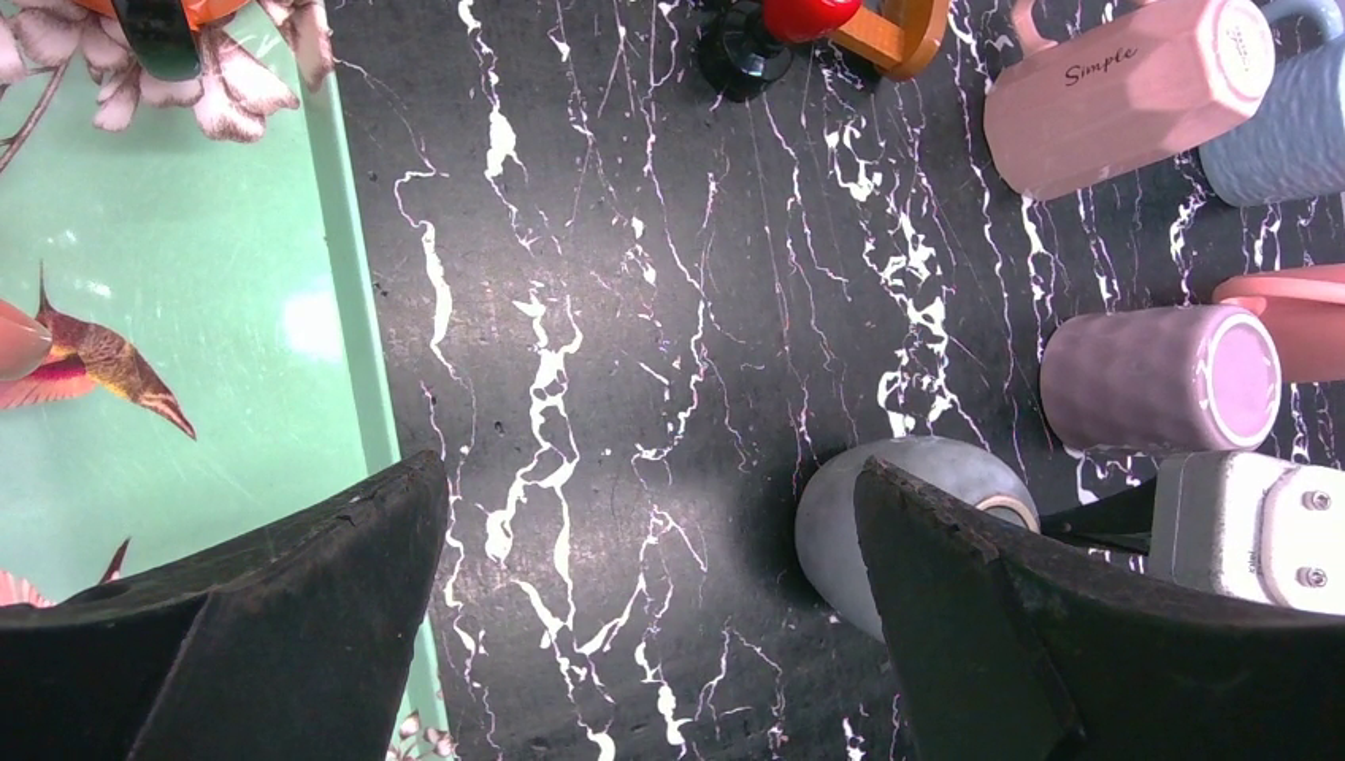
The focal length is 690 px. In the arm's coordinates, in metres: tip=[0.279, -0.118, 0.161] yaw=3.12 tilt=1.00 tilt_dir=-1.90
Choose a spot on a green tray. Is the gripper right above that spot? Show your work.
Green tray: pixel (189, 233)
Where the gripper would land: (501, 447)
Error right in the image ≈ -0.110 m
Error up in the image ≈ 0.075 m
Image right, in the arm's axes = (cos(yaw), sin(yaw)) = (cos(3.12), sin(3.12)) = (-1.000, 0.022)
Image up, in the arm's axes = (-sin(yaw), cos(yaw)) = (-0.022, -1.000)
Move = error right × image right + error up × image up = -0.110 × (-1.000, 0.022) + 0.075 × (-0.022, -1.000) = (0.108, -0.077) m
Goal = tip + move = (0.279, -0.118) + (0.108, -0.077) = (0.387, -0.195) m
Distance to move = √(0.108² + (-0.077)²) = 0.133 m
Lined up (within 0.02 m)? 0.133 ≥ 0.02, so no
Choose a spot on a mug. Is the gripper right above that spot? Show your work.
Mug: pixel (1114, 99)
Where the gripper would land: (501, 447)
Error right in the image ≈ 0.284 m
Error up in the image ≈ 0.172 m
Image right, in the arm's axes = (cos(yaw), sin(yaw)) = (cos(3.12), sin(3.12)) = (-1.000, 0.022)
Image up, in the arm's axes = (-sin(yaw), cos(yaw)) = (-0.022, -1.000)
Move = error right × image right + error up × image up = 0.284 × (-1.000, 0.022) + 0.172 × (-0.022, -1.000) = (-0.288, -0.166) m
Goal = tip + move = (0.279, -0.118) + (-0.288, -0.166) = (-0.009, -0.284) m
Distance to move = √((-0.288)² + (-0.166)²) = 0.332 m
Lined up (within 0.02 m)? 0.332 ≥ 0.02, so no
